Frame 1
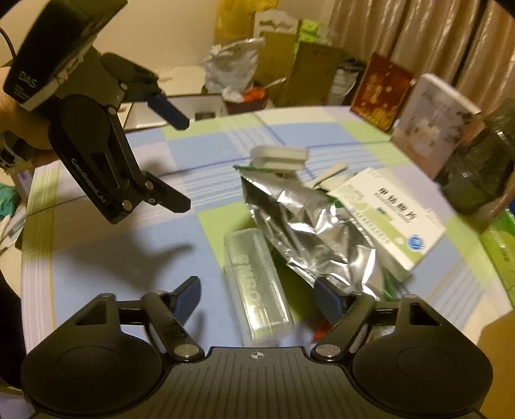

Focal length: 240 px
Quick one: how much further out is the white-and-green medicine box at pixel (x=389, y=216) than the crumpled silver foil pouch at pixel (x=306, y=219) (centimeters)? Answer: By about 3.2 centimeters.
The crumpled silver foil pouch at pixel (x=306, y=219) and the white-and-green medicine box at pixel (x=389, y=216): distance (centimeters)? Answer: It comes to 10.0 centimeters.
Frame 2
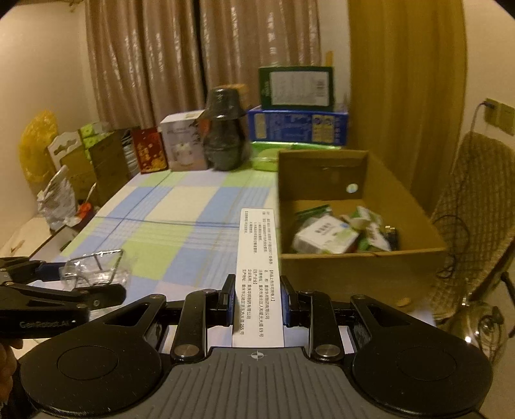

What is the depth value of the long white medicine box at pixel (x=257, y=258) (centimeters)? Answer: Estimated at 13.8 centimeters.
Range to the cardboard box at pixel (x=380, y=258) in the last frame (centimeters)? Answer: Approximately 23.7 centimeters.
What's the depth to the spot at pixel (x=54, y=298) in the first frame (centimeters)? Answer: I'd say 15.5 centimeters.
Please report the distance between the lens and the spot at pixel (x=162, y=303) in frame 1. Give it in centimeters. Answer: Around 8.5 centimeters.
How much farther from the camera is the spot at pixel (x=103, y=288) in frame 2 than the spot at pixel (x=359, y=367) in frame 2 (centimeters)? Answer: The spot at pixel (x=103, y=288) in frame 2 is farther by 10.7 centimeters.
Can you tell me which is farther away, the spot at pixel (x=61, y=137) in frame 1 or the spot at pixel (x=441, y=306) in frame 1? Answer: The spot at pixel (x=441, y=306) in frame 1 is further.
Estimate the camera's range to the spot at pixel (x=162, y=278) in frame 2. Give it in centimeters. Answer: Estimated at 40.7 centimeters.
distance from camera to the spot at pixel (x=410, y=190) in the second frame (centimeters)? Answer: 86.9 centimeters.
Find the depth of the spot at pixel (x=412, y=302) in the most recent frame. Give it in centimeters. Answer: 28.3 centimeters from the camera.
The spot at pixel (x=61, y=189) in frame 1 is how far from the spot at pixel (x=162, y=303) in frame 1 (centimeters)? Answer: My estimate is 26.8 centimeters.
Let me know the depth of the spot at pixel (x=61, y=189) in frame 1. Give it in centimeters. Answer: 23.1 centimeters.
